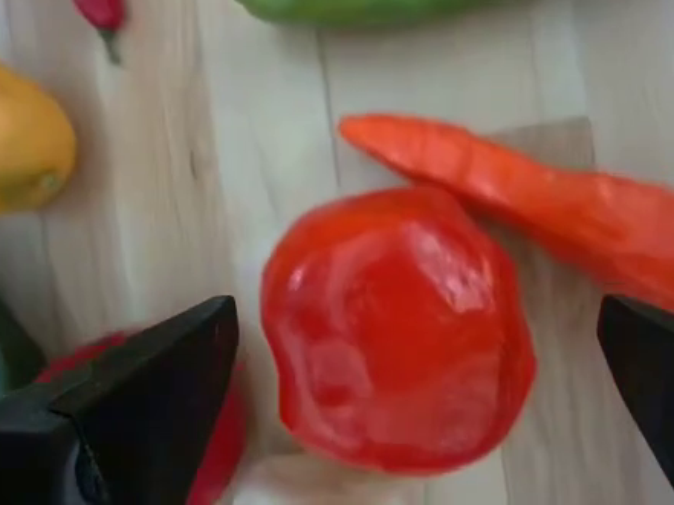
**What's the distance to the red fruit at column 396, row 329 from the camera position?**
12.7 centimeters

**Would you mind estimating how wide the red fruit at column 396, row 329 is?**
6.9 centimeters

